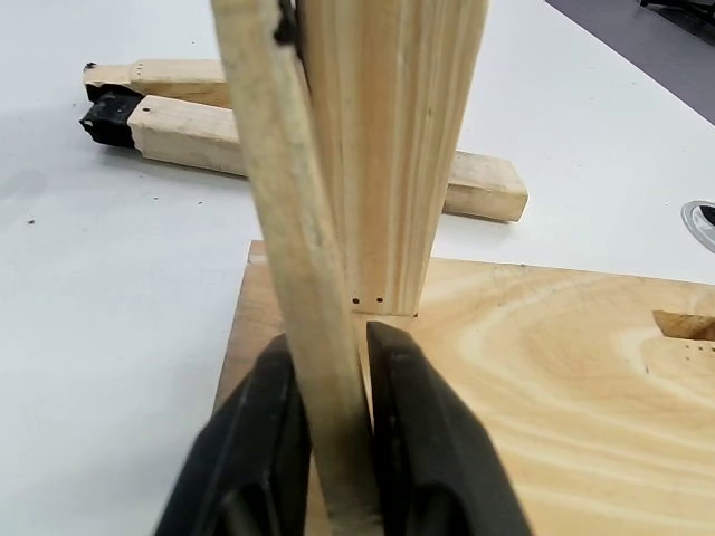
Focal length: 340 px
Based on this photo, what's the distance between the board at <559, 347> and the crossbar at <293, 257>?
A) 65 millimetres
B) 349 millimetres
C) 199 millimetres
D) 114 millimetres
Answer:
D
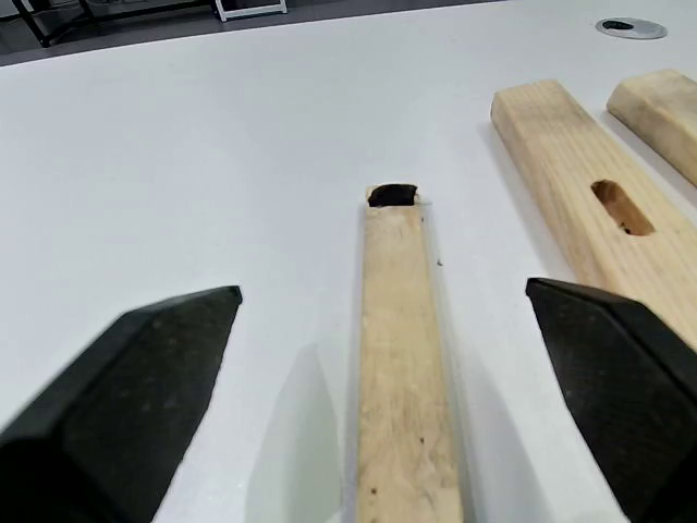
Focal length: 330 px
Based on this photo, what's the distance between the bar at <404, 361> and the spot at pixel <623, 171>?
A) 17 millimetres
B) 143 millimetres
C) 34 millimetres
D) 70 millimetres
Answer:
B
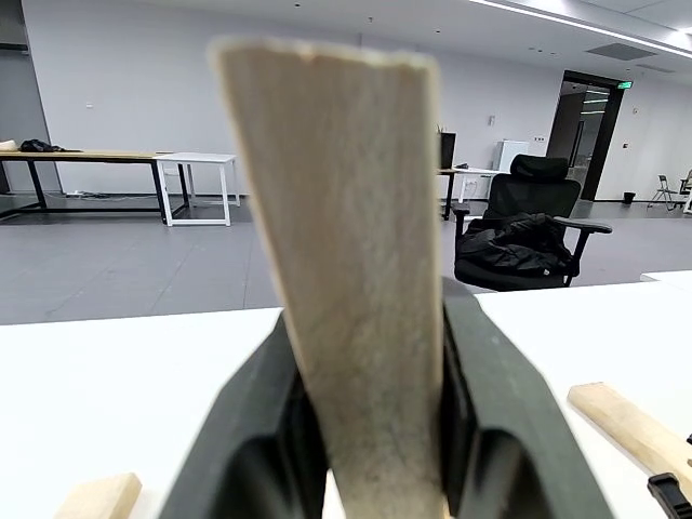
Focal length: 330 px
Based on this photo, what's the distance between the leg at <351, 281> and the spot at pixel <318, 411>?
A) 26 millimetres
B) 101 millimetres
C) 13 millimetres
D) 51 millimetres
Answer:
A
